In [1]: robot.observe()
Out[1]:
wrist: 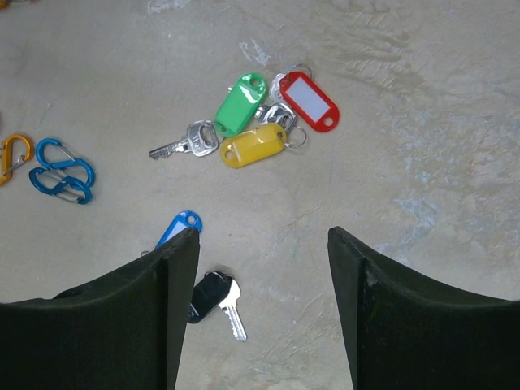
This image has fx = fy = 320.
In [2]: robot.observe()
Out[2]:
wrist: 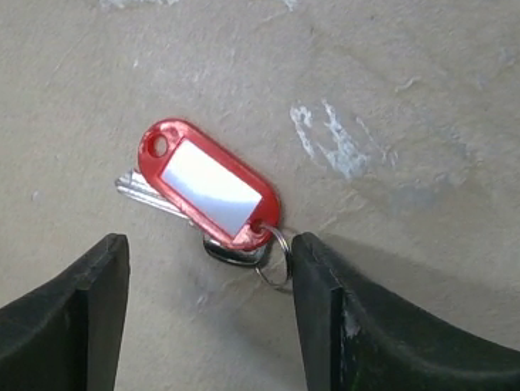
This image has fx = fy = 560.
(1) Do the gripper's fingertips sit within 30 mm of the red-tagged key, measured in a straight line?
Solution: Yes
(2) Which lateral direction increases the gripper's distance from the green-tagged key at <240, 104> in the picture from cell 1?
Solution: right
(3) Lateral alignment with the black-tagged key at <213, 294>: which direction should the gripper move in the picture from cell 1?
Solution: left
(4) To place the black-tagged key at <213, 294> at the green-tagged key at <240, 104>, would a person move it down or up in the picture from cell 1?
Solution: up
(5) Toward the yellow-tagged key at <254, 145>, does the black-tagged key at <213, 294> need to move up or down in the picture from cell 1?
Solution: up
